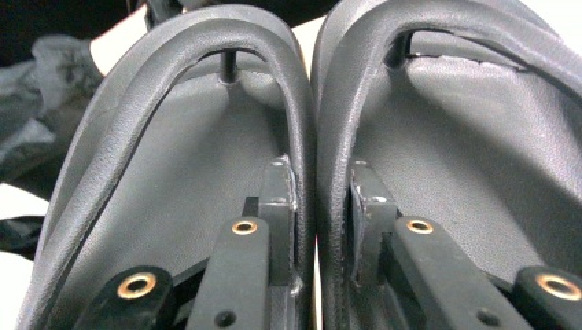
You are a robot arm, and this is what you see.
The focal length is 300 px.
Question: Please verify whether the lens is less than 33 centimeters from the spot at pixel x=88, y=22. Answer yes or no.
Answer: No

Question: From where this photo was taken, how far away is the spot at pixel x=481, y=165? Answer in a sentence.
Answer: The depth is 16.0 centimeters.

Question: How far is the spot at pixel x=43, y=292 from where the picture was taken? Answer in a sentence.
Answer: It's 9.5 centimeters away.

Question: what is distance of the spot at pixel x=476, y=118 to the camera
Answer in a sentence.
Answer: That's 16.8 centimeters.

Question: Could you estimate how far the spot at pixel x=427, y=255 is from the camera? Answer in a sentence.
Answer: The camera is 6.6 centimeters from the spot at pixel x=427, y=255.

